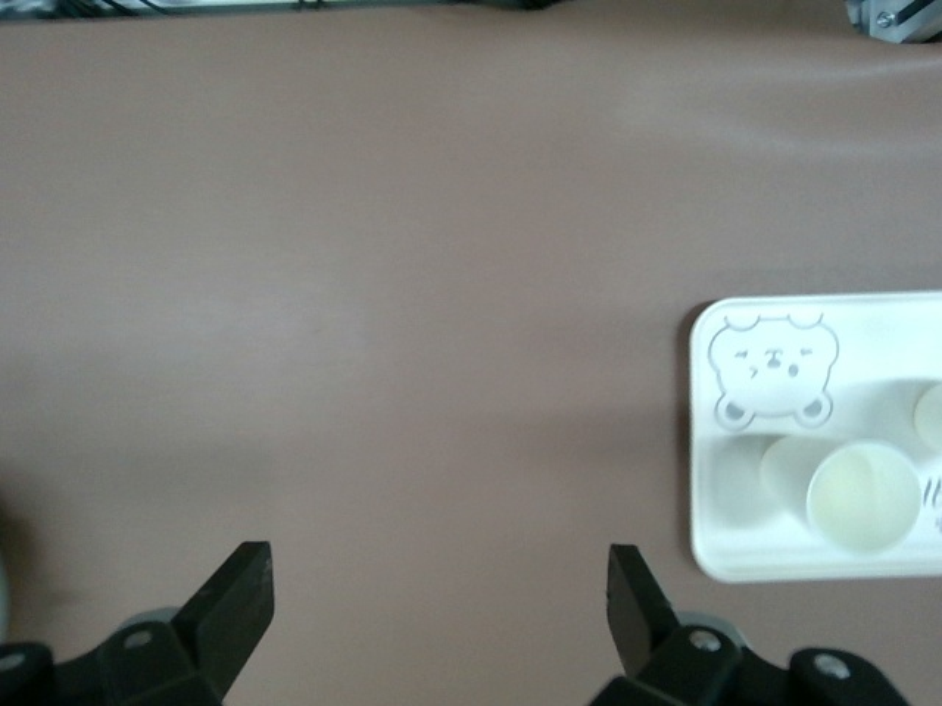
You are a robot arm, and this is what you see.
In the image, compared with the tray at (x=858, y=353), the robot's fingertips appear lower.
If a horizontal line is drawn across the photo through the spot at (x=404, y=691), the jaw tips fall above it.
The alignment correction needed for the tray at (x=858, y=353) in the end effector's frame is 12.2 in to the right and 1.6 in up.
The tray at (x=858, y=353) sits 16.7 in from the gripper's fingertips.
